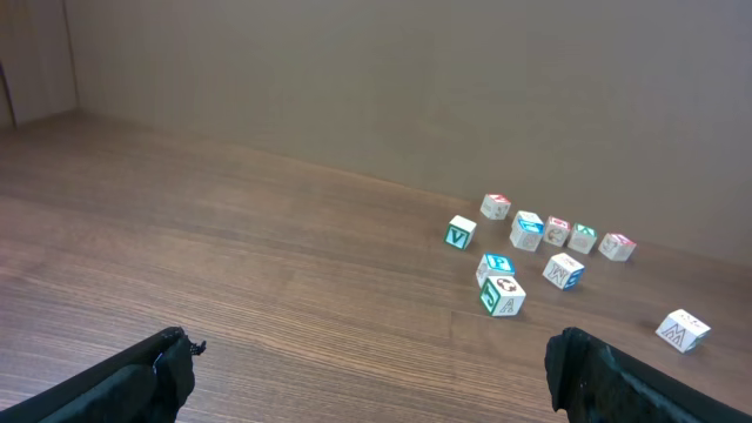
The left-right offset of the arch-letter cube at [502, 294] with respect to the end effector is 12.5 cm right.
